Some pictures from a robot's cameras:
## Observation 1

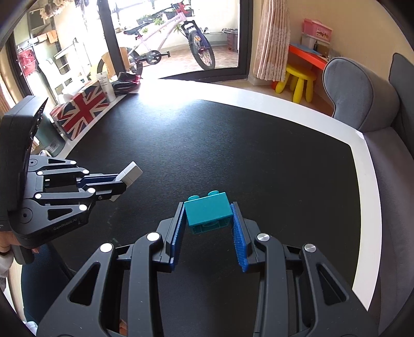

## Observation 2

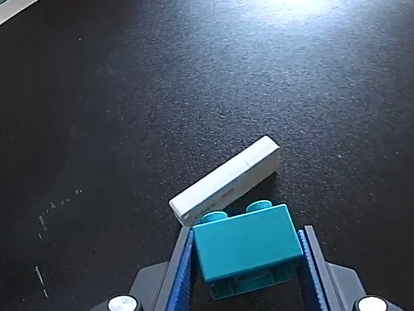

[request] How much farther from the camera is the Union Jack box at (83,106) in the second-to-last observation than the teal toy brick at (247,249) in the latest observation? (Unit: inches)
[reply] 8.3 inches
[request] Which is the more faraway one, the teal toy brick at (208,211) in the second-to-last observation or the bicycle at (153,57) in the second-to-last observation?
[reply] the bicycle
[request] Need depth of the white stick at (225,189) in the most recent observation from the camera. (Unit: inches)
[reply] 6.3 inches
